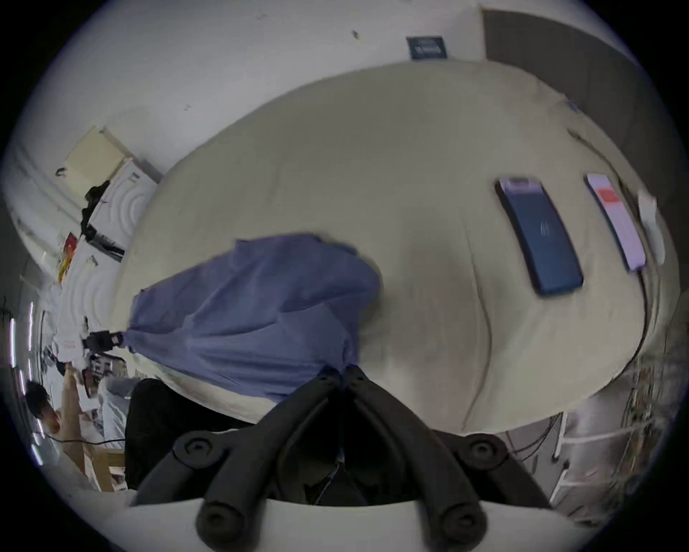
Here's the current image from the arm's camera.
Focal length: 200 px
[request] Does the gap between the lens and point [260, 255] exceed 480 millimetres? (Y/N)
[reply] N.
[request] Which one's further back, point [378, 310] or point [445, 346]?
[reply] point [378, 310]
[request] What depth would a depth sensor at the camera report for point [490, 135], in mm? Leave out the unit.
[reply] 212
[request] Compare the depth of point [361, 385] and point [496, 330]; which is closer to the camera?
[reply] point [361, 385]
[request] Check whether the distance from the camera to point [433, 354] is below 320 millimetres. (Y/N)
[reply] Y.
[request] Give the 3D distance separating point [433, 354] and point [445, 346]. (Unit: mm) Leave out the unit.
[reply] 12
